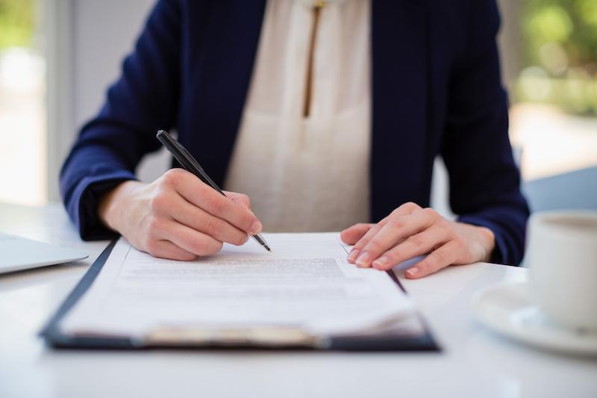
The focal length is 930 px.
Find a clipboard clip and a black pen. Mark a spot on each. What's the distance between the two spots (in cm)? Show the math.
Clipboard clip: at (232, 337), depth: about 53.8 cm
Black pen: at (194, 169), depth: about 73.7 cm
Gap across the image: about 11.2 cm
Depth gap = 73.7 - 53.8 = 19.9 cm
Distance = sqrt(gap across the image^2 + depth gap^2) = sqrt(11.2^2 + 19.9^2) = 22.8 cm
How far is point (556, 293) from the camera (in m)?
0.554
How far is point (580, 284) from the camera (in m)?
0.544
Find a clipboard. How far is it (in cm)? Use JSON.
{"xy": [230, 336], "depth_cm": 53.9}
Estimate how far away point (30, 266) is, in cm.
69.5
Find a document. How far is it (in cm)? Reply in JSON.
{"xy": [239, 293], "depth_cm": 60.9}
